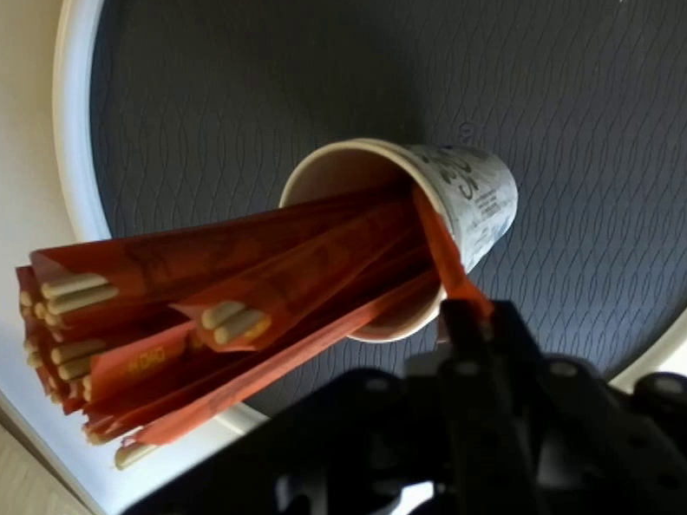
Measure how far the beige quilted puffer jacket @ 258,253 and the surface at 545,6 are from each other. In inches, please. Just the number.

Not in this picture.

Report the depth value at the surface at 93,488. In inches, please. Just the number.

17.2

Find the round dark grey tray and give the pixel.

434,57

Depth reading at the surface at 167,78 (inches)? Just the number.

13.5

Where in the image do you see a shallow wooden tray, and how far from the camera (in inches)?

No shallow wooden tray in view.

